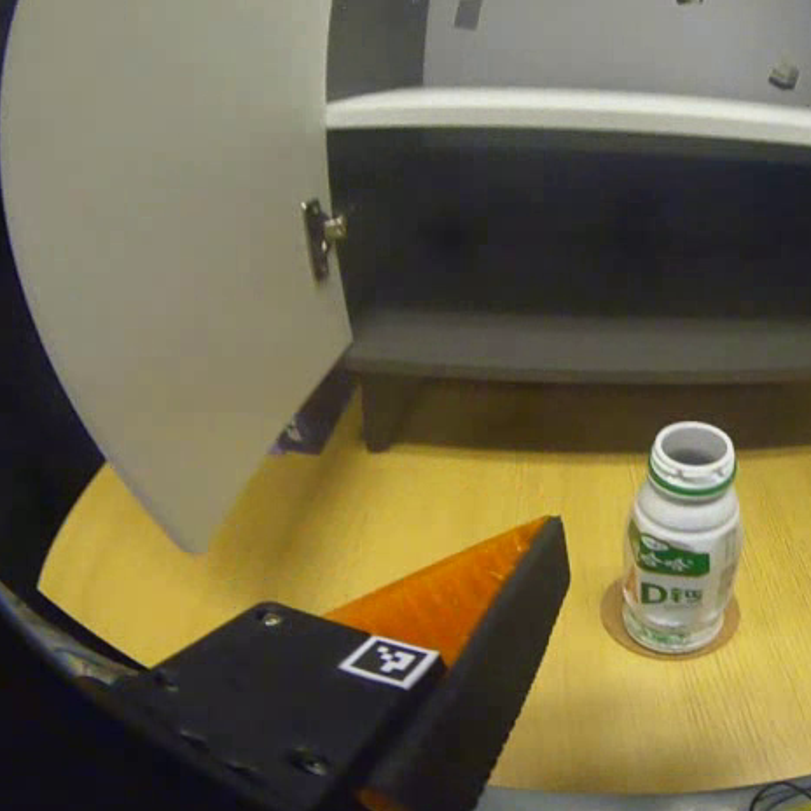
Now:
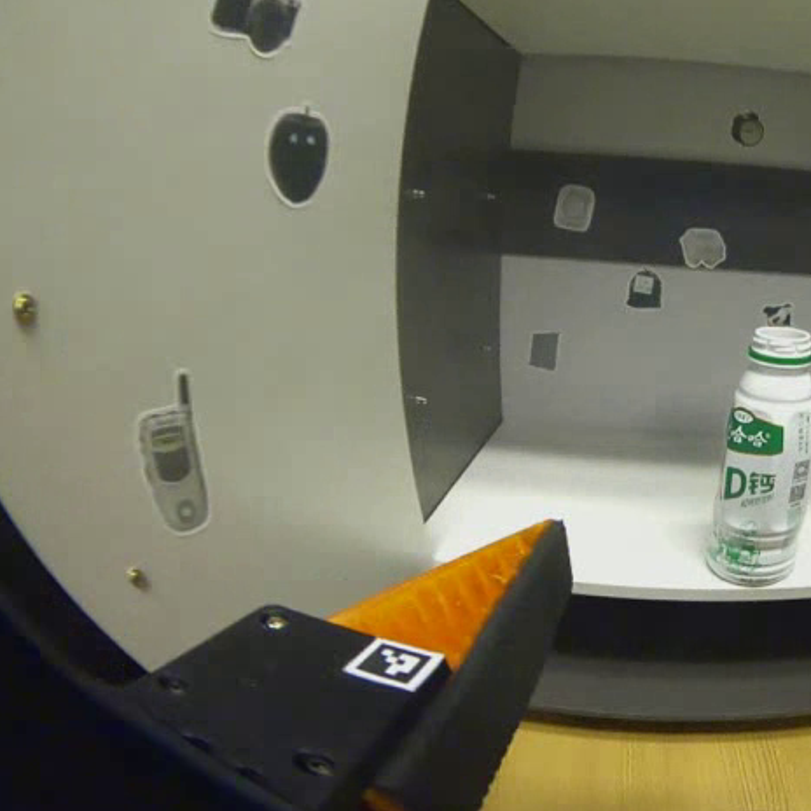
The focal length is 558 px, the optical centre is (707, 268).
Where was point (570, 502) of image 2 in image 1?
[477, 100]
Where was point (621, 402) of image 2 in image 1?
[538, 62]
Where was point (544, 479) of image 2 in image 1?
[456, 98]
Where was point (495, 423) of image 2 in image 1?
[419, 85]
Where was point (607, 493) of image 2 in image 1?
[514, 100]
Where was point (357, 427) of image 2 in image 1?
out of view
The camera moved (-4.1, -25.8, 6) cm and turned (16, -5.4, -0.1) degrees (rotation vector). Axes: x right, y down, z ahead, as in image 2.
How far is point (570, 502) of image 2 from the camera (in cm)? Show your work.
Same point in image 1: (477, 100)
Lens distortion: too large to triangulate
Estimated depth ≈ 42.0 cm
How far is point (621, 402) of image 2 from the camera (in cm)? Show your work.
Same point in image 1: (538, 62)
Lens distortion: too large to triangulate
Estimated depth ≈ 57.9 cm
